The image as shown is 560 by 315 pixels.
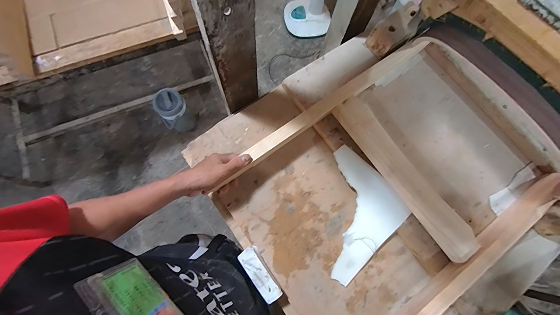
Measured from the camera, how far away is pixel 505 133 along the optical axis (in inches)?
26.37

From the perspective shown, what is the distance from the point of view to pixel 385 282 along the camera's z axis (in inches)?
22.70

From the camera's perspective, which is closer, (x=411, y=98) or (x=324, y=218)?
(x=324, y=218)

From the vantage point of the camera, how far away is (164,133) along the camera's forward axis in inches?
59.58

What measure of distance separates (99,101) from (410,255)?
1.90 meters

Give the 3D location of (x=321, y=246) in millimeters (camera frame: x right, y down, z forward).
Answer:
(100, 217, 587)

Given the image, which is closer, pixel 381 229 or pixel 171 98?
pixel 381 229

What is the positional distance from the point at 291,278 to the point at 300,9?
5.830ft

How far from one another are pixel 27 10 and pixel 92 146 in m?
0.95

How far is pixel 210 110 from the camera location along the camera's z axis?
5.272 feet

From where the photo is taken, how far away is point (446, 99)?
26.68 inches

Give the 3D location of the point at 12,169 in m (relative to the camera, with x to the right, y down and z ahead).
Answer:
(-1.593, 0.072, 1.438)

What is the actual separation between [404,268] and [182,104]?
123.6 cm

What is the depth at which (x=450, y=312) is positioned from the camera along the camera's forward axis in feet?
1.87

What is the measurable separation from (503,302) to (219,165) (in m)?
0.71

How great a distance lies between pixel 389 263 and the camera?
1.926 feet

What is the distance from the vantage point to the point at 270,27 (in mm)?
1819

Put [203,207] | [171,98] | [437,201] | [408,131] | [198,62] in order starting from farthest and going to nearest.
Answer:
[198,62] → [203,207] → [171,98] → [408,131] → [437,201]

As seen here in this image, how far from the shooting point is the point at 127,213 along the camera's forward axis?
420mm

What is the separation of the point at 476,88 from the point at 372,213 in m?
0.47

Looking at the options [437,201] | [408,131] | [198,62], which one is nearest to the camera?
[437,201]

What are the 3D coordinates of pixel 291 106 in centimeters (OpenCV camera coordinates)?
(3.2, -14.0, 66.2)

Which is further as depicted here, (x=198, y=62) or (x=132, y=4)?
(x=198, y=62)
